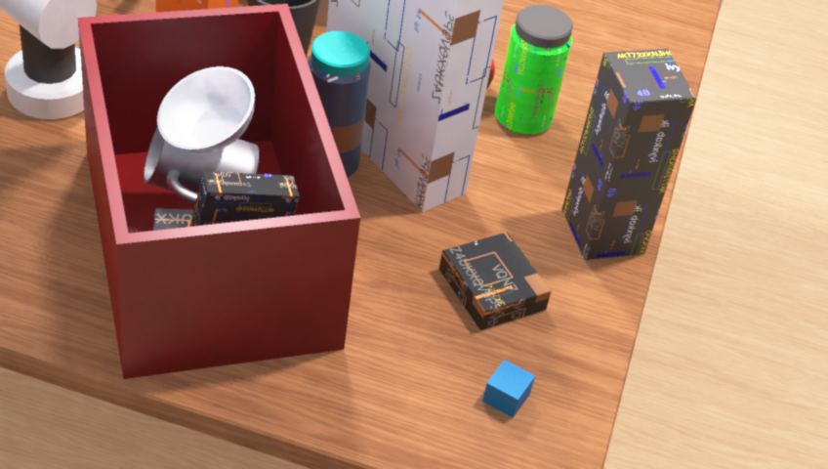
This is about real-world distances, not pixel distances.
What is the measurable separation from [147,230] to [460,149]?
0.317m

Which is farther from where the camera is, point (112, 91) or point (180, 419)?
point (112, 91)

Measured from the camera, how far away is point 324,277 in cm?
119.0

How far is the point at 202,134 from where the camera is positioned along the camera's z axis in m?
1.283

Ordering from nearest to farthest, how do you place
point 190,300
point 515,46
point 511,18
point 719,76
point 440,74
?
1. point 190,300
2. point 440,74
3. point 515,46
4. point 511,18
5. point 719,76

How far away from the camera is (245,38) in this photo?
1351mm

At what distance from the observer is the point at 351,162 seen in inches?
55.66

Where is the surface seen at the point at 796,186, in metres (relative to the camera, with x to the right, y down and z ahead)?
(0.687, -0.087, 2.486)

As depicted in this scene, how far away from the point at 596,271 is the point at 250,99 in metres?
0.385

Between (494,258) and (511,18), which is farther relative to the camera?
(511,18)

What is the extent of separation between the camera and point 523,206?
143.3 centimetres

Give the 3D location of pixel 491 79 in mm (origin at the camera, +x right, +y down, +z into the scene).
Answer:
(86, -171, 1529)

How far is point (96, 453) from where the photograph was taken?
190.9cm

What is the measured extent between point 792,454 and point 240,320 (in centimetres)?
113.6

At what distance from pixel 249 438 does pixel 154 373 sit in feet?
0.339

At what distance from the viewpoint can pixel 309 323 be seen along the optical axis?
1.229 metres

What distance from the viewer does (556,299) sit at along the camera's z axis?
4.411 feet
